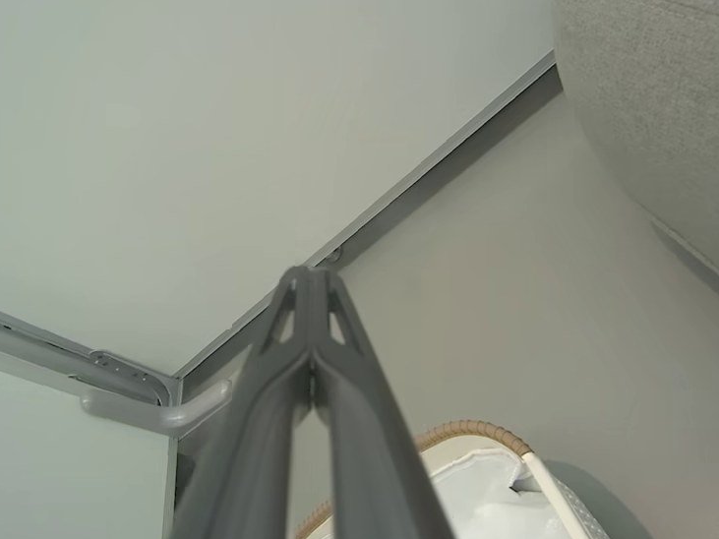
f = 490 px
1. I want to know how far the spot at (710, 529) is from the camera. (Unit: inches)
16.0 inches or so.
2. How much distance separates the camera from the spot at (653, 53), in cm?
Maybe 25.6 centimeters.
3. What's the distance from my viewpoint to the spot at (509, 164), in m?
About 0.708 meters.
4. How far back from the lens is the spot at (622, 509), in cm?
44.9 centimeters, roughly.
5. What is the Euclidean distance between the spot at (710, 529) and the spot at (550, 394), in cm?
Around 16.1 centimeters.
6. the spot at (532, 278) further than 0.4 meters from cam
Yep.
